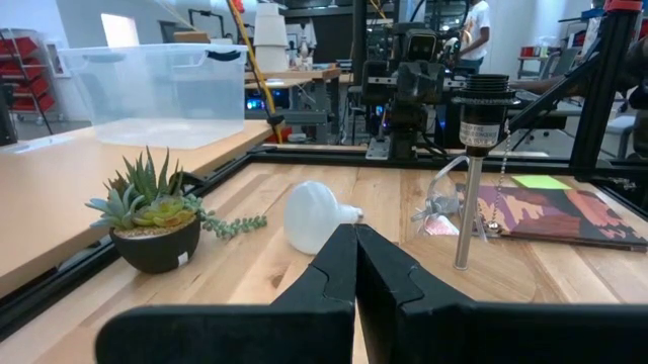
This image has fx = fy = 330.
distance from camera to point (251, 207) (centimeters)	56.4
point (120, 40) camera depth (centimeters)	372.2
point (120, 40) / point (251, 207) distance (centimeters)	422.0
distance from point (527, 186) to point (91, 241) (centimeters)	69.9
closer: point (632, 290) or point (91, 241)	point (632, 290)
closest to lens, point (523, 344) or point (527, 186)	point (523, 344)
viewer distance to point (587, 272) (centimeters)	37.2
